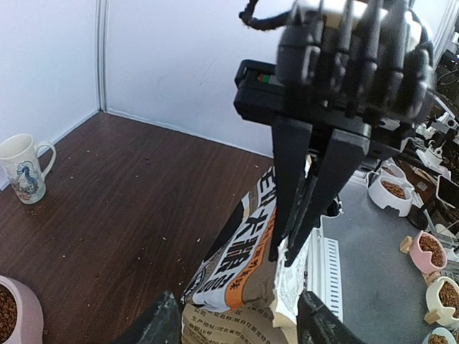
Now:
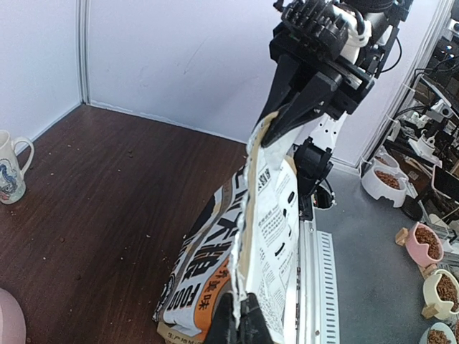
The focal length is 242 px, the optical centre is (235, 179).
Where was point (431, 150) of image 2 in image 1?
[438, 160]
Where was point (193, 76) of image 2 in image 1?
[208, 88]
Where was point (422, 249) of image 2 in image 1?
[426, 256]
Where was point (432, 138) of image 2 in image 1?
[440, 149]
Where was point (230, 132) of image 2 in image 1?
[243, 142]
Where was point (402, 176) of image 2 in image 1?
[408, 186]
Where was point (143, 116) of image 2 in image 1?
[159, 125]
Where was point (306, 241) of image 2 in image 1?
[313, 247]
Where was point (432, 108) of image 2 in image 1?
[437, 120]
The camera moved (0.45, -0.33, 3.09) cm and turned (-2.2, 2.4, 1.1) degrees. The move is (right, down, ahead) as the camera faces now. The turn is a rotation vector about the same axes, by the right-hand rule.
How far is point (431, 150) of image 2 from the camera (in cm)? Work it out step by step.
In image 1: (438, 160)
Lens distortion: too large to triangulate
Depth by eye: about 98.6 cm
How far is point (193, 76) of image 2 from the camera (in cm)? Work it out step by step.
In image 1: (208, 88)
Lens distortion: too large to triangulate
Depth by eye: about 66.6 cm
